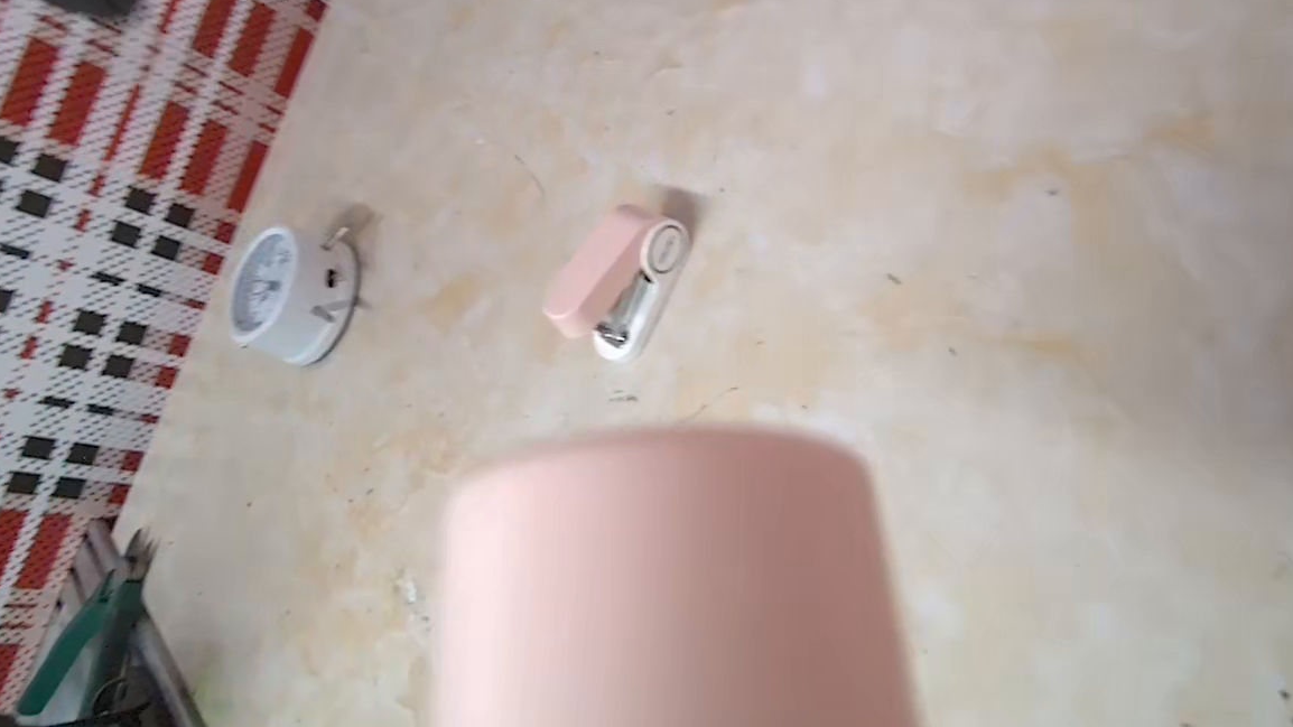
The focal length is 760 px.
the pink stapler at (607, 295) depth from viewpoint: 12.7 inches
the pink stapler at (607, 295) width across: 1.8 inches
